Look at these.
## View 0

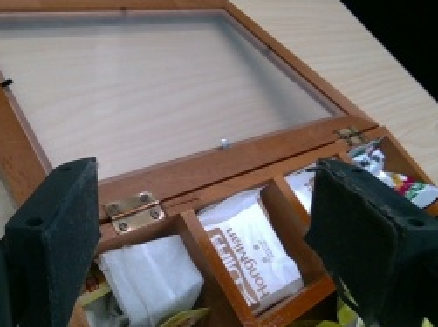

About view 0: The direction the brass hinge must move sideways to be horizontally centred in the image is right.
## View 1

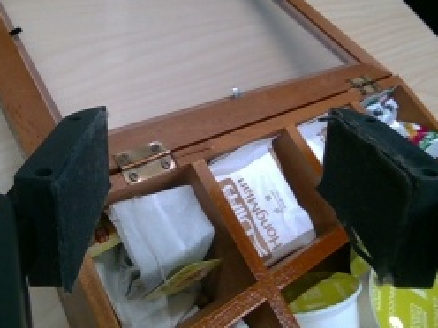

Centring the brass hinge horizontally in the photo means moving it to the right.
